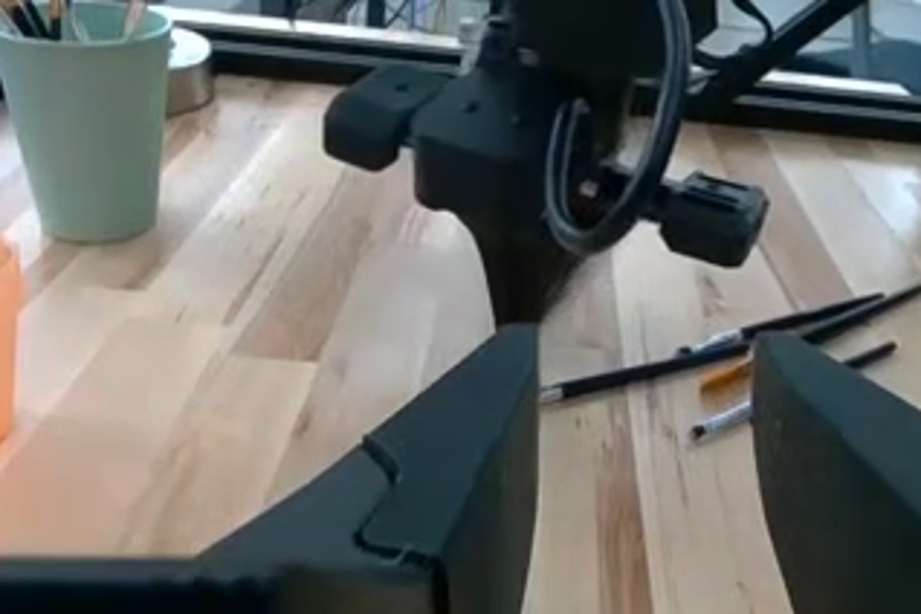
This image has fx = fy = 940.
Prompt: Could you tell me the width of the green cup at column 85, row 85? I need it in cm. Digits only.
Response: 7.0

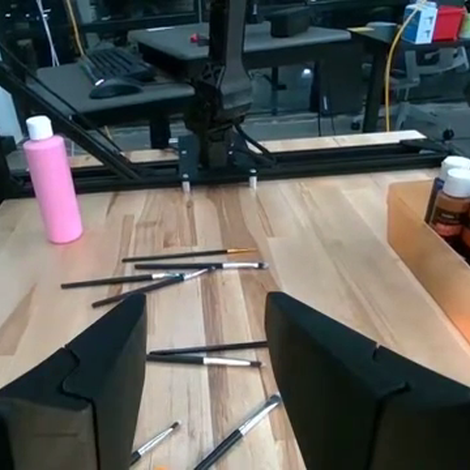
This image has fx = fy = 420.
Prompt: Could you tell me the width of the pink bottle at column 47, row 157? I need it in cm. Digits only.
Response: 4.8

